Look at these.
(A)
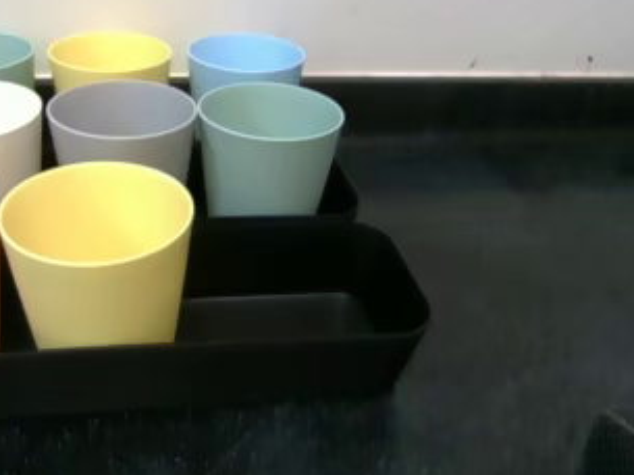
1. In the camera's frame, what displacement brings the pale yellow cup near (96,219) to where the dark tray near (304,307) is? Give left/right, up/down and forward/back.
Right 3.8 inches; down 1.8 inches; forward 2.1 inches.
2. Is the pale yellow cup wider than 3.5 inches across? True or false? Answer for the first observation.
False.
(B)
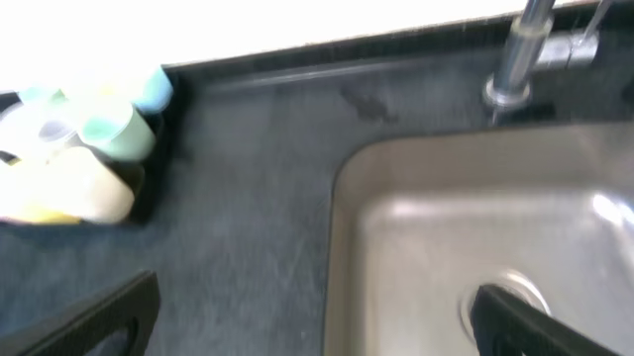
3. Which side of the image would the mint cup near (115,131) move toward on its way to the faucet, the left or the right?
Right.
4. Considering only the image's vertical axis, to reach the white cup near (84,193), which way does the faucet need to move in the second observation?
Down.
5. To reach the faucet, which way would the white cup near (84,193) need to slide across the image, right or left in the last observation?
Right.
